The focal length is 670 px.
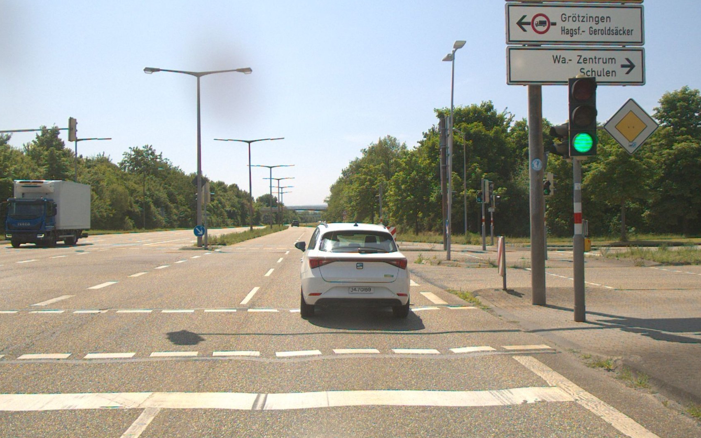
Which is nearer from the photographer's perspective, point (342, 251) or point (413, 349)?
point (413, 349)

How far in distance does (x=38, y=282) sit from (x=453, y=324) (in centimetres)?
1056

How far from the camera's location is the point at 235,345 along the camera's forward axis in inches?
319

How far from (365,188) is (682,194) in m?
28.7

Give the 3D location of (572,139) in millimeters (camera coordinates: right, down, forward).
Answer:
(3300, -1121, 9897)

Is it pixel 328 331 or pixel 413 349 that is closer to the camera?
pixel 413 349

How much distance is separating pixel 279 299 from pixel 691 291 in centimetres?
864

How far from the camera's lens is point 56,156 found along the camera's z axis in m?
67.9

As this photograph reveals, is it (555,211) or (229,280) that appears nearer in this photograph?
(229,280)

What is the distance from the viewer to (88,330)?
9.13m

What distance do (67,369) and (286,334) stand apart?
306 cm

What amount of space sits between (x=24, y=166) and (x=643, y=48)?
62163 millimetres

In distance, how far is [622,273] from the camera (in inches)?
743

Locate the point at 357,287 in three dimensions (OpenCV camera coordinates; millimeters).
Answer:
(99, 936, 9583)

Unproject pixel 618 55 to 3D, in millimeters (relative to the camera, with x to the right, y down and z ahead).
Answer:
(4849, -2820, 12043)

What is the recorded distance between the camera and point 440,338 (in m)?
8.83

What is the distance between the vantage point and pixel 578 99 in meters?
9.82

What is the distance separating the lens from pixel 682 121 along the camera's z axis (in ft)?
168

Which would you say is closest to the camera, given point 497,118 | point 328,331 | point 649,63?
point 328,331

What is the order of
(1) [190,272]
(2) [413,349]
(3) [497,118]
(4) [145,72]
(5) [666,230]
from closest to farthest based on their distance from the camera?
(2) [413,349] → (1) [190,272] → (4) [145,72] → (5) [666,230] → (3) [497,118]

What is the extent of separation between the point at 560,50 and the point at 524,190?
4624 centimetres

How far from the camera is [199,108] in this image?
3501 centimetres

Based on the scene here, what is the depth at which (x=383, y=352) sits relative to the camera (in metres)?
7.72
